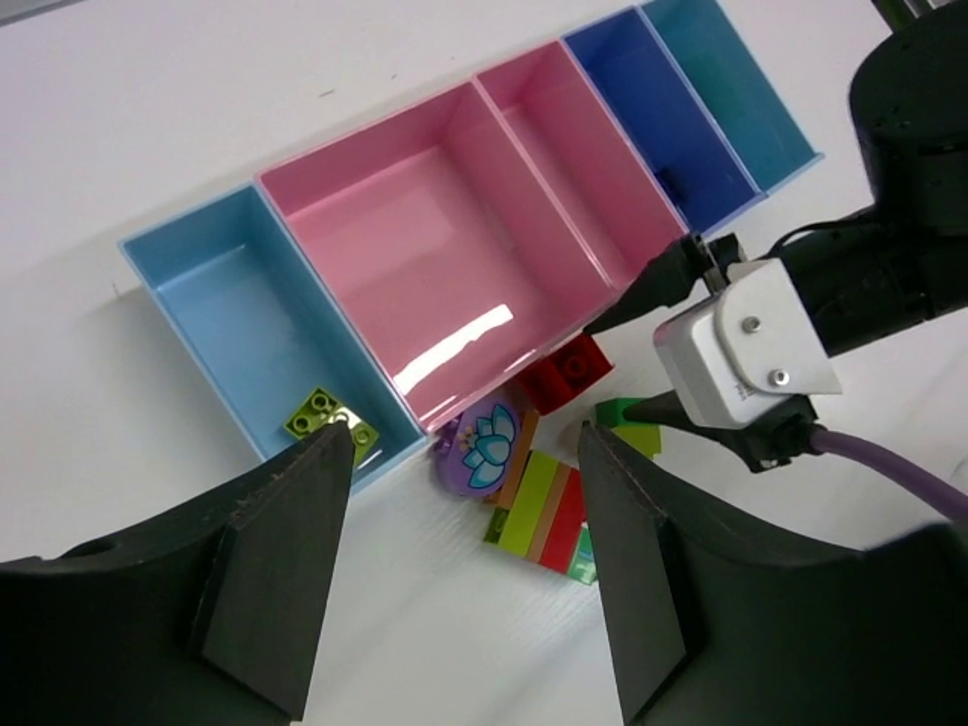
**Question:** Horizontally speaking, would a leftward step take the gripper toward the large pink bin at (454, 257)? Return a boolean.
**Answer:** true

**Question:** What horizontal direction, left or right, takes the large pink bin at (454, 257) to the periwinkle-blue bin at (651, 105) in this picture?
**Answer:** right

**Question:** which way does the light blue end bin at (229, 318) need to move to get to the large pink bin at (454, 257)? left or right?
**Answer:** right

